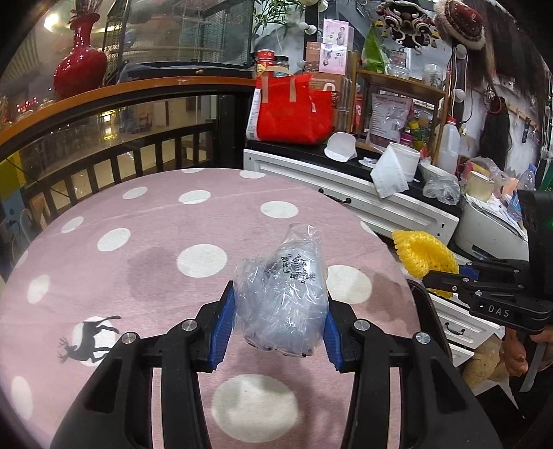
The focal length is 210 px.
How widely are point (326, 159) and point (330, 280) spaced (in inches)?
18.52

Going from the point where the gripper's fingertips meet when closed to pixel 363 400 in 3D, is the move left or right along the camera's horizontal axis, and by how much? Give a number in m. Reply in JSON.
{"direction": "right", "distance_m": 0.025}

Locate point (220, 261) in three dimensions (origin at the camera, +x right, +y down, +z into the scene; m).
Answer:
(-0.077, 0.040, 0.277)

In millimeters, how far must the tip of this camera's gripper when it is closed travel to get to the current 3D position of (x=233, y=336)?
101

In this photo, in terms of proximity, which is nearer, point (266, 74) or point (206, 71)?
point (206, 71)

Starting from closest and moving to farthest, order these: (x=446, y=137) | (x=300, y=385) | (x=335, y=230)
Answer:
1. (x=300, y=385)
2. (x=335, y=230)
3. (x=446, y=137)

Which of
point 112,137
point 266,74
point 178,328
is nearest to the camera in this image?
point 178,328

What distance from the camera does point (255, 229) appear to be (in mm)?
345

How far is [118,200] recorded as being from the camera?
409mm

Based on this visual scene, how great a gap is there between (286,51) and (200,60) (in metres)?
0.554

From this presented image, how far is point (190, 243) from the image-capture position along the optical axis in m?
0.303

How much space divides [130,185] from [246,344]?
21.44 inches

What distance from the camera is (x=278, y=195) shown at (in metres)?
0.457

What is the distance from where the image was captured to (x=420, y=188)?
490 mm

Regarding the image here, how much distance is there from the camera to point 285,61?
758 millimetres

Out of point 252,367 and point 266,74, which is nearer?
point 252,367

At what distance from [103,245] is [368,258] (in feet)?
1.439

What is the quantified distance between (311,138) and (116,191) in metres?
0.623

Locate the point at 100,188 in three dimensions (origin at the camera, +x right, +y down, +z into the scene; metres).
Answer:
(-0.932, -0.226, 0.808)

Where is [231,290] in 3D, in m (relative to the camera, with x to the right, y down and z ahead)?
(-0.025, 0.032, 0.109)

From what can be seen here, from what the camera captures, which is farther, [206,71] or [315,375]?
[206,71]

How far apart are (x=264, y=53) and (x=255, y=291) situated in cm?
98.4

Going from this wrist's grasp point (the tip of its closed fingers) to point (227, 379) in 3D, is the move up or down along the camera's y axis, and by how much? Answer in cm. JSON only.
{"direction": "down", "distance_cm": 9.6}

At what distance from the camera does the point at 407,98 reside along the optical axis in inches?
20.95

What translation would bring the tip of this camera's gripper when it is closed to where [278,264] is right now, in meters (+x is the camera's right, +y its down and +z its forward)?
(0.001, -0.018, -0.019)

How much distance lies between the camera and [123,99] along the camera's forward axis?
0.363 m

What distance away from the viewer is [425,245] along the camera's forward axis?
0.163 meters
